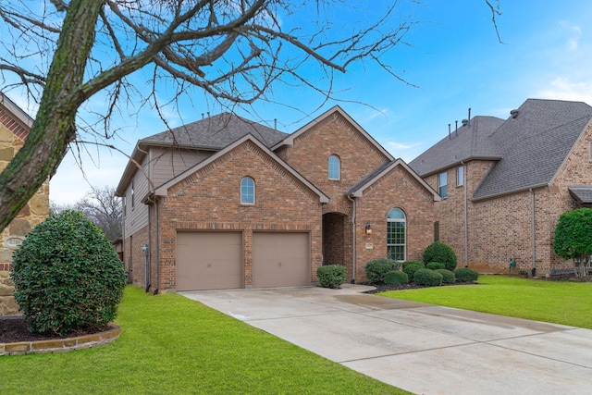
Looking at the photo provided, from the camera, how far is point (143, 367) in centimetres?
621

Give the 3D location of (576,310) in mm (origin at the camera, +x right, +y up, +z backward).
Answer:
(6890, -2769, -11492)

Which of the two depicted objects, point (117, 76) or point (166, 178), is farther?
point (166, 178)

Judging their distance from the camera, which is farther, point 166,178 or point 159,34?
point 166,178

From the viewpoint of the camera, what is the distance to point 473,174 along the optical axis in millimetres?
26219

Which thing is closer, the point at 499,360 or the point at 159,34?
the point at 159,34

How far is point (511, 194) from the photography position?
23.0 m

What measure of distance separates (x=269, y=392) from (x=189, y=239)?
1163 cm

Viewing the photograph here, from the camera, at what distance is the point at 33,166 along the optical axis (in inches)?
110

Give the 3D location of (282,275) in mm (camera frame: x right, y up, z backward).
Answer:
(-510, -2953, -17797)

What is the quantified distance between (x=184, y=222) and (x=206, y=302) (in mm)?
3830

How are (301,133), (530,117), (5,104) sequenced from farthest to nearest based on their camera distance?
(530,117)
(301,133)
(5,104)

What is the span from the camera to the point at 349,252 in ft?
66.2

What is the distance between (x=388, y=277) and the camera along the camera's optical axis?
18.3 metres

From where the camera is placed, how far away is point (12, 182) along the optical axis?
8.97 feet

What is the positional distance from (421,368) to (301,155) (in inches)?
585

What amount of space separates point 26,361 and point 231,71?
5.17 metres

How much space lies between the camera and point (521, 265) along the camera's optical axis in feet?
72.4

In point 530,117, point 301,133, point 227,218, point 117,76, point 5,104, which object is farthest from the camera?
point 530,117

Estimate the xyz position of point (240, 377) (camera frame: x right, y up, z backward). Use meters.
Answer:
(-0.69, -2.21, -5.74)

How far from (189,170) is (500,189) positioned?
16150 millimetres

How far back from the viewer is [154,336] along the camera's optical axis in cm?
830

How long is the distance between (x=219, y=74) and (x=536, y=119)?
1033 inches
